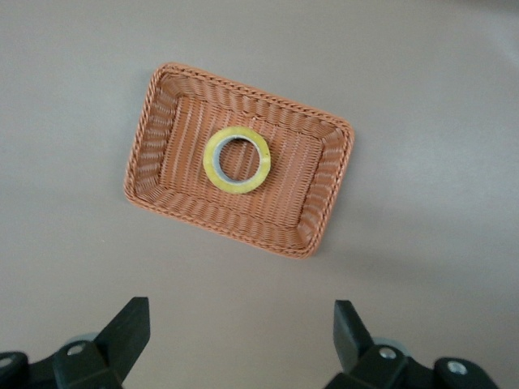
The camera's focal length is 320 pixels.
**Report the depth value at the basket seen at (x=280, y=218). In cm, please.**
Approximately 58.6 centimeters.

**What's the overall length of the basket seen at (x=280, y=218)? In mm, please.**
It measures roughly 343 millimeters.

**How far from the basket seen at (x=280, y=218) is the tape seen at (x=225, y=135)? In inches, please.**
That's roughly 7.1 inches.

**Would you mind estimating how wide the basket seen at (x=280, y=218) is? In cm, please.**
24.5 centimeters wide.

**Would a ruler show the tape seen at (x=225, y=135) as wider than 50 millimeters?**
Yes.

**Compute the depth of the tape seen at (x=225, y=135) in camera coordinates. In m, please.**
0.519 meters.

